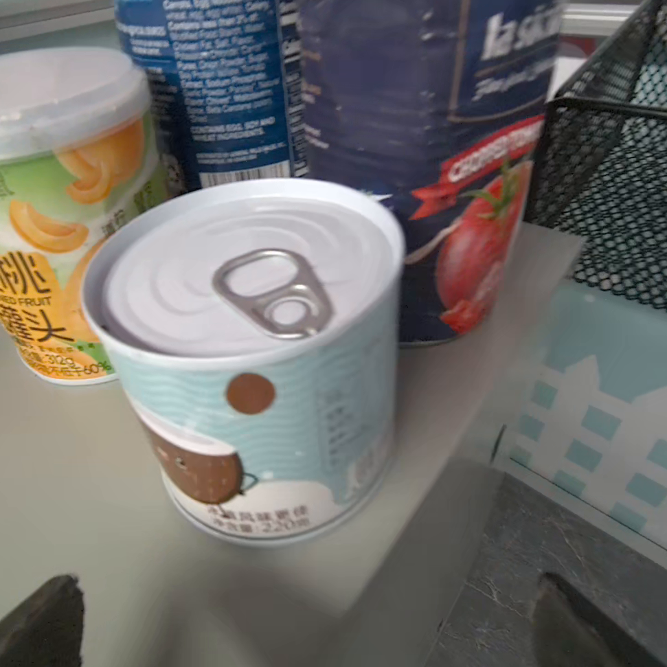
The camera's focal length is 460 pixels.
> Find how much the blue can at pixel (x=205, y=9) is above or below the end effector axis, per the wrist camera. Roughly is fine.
Up by 11 cm.
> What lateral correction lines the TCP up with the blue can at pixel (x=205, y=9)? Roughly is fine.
Left by 3 cm.
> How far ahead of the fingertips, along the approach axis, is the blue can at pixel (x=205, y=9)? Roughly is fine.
Roughly 12 cm.
